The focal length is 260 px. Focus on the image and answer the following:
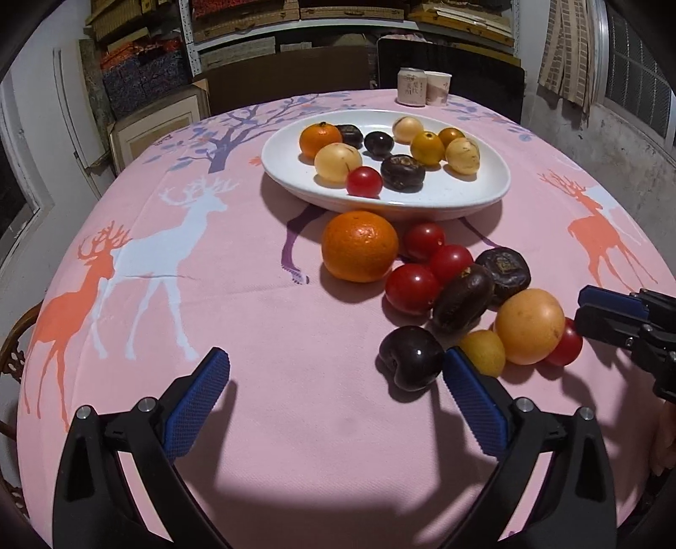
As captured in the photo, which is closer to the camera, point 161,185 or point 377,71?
point 161,185

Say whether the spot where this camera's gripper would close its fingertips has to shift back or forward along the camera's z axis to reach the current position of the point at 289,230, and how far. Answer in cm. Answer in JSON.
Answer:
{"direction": "forward", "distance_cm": 7.3}

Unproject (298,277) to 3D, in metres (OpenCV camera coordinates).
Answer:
(-0.023, -0.001, 0.173)

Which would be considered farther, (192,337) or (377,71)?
(377,71)

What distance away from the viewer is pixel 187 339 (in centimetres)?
14.2

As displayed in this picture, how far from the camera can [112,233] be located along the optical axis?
8.52 inches

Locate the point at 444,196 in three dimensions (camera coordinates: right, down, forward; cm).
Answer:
(10.0, -7.5, 21.3)

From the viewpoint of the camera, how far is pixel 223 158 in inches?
12.46

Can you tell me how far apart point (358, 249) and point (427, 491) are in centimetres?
13.1

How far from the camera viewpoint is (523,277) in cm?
13.5

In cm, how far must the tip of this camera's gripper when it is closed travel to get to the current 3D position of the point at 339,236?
6.0

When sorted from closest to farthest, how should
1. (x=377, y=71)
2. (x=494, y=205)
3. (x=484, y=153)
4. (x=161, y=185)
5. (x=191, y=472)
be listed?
1. (x=191, y=472)
2. (x=494, y=205)
3. (x=484, y=153)
4. (x=161, y=185)
5. (x=377, y=71)

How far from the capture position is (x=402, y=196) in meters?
0.213

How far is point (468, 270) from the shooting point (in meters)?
0.119

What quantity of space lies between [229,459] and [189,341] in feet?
0.252

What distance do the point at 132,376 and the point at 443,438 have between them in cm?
18.6

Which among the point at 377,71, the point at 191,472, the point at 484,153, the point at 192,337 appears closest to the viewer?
the point at 191,472

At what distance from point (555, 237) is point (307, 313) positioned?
0.809ft

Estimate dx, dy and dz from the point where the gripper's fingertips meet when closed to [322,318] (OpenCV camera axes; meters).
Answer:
(-0.006, -0.011, 0.021)

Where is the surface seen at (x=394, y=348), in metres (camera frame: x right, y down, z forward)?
(0.029, 0.033, 0.117)

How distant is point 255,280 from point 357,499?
146mm

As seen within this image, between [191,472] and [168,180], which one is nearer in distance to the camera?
[191,472]

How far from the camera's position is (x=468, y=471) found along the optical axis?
0.287ft

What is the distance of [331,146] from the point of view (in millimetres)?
212

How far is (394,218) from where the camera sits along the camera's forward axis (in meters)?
0.171

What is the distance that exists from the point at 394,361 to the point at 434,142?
0.222 metres

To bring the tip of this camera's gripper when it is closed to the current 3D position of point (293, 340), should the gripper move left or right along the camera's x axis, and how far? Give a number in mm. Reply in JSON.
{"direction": "left", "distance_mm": 22}
